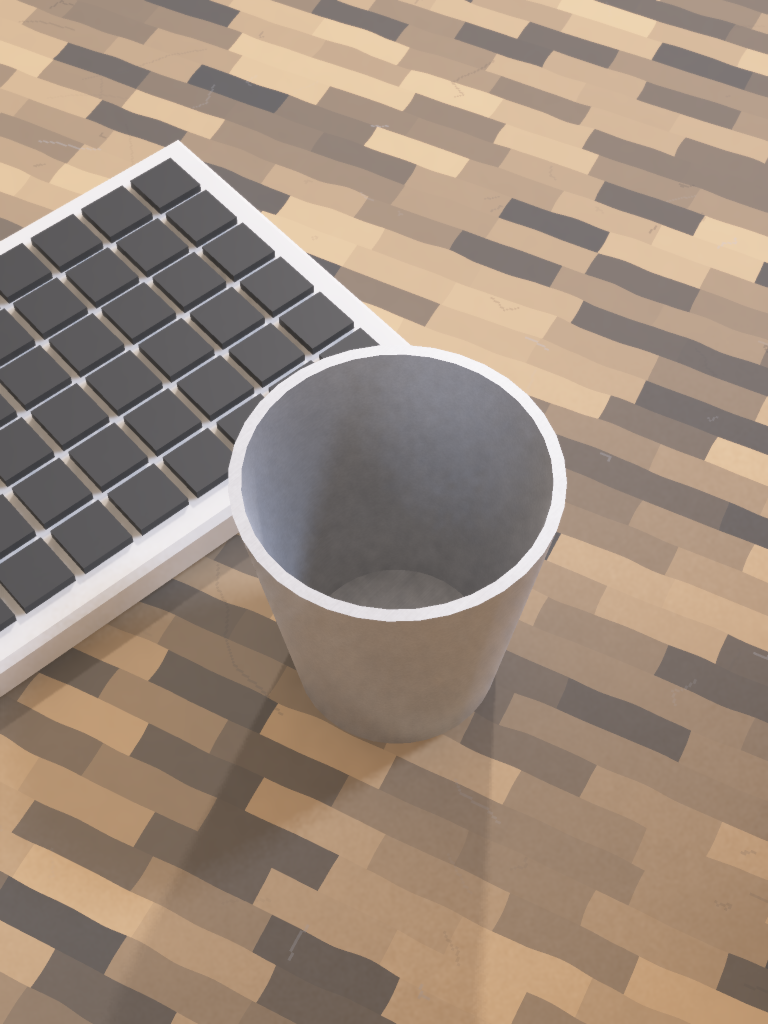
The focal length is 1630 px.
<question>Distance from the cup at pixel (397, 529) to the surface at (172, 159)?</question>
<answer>That's roughly 162 millimeters.</answer>
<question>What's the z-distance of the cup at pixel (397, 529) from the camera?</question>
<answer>440 millimeters, roughly.</answer>
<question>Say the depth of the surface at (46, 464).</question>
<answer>The depth is 461 millimeters.</answer>
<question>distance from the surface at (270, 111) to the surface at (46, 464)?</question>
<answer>Approximately 170 millimeters.</answer>
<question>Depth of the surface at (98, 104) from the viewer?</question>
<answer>564 millimeters from the camera.</answer>
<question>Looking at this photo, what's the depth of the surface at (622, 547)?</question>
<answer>Close to 461 millimeters.</answer>
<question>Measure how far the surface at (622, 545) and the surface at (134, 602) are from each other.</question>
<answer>Around 138 millimeters.</answer>
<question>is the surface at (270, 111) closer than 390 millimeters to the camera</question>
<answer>no</answer>
